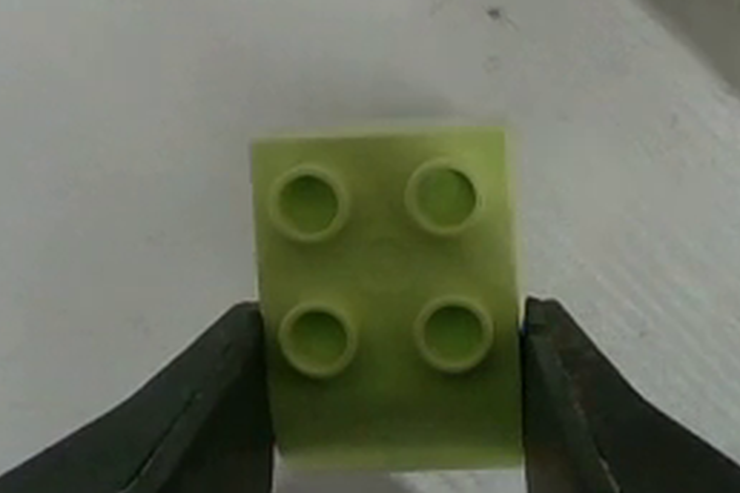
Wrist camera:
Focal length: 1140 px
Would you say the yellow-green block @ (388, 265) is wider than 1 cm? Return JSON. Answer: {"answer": true}
